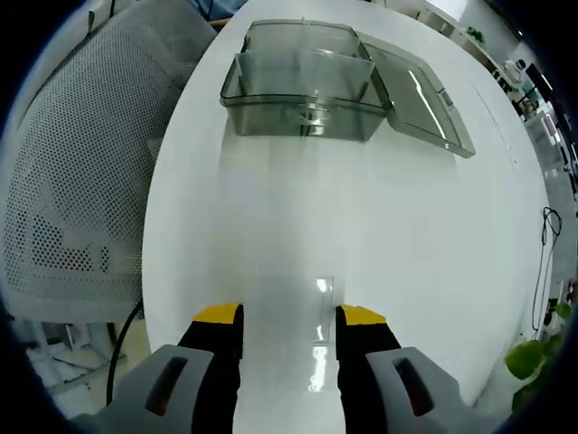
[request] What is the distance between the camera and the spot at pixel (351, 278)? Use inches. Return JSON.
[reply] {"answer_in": 4.9}
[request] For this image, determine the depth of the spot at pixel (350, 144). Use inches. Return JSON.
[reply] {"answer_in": 5.6}
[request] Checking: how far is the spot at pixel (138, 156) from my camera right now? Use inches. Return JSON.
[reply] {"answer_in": 5.6}
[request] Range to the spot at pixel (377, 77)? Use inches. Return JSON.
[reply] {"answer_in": 4.3}
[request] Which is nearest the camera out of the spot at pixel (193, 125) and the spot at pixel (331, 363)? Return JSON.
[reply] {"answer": "spot at pixel (331, 363)"}
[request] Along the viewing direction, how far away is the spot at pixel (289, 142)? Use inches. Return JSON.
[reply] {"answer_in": 5.6}
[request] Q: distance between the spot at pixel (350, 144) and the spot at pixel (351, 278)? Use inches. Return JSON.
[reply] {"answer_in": 4.1}
